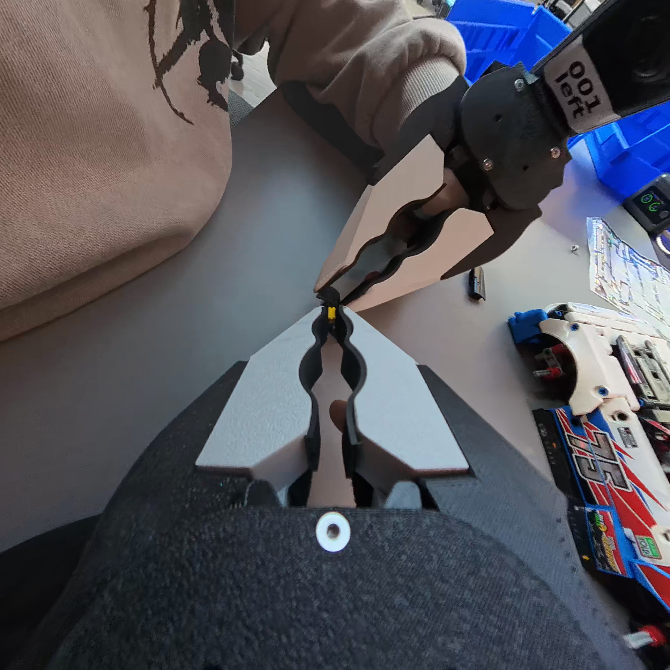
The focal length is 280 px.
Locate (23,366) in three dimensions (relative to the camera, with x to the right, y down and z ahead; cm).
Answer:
(-14.4, 1.4, 13.0)

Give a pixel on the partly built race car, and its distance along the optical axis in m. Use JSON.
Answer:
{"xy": [595, 410], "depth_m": 0.189}

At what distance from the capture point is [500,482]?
0.06 metres

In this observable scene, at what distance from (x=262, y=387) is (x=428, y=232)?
5.35 inches

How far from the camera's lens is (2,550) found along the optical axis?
0.10m

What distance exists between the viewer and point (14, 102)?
98 mm

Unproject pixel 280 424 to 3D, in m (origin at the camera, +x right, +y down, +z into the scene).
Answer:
(-0.014, 0.023, 0.074)

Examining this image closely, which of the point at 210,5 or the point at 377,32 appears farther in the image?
the point at 377,32

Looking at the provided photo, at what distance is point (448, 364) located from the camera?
0.21 meters

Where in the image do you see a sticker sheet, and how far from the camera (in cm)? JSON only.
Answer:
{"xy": [622, 273], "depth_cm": 36.7}

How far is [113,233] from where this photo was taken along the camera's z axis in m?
0.14

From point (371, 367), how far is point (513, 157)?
0.487 ft

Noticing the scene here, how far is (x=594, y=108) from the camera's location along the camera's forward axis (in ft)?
0.43

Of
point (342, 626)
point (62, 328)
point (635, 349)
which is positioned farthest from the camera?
point (635, 349)

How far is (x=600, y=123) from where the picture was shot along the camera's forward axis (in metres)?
0.14

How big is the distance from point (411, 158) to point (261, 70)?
6.372 feet

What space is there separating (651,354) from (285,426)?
28.6cm

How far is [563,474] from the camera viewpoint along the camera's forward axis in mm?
194

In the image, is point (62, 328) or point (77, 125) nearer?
point (77, 125)

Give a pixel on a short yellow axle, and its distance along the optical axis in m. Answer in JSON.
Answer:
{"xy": [330, 313], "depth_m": 0.135}
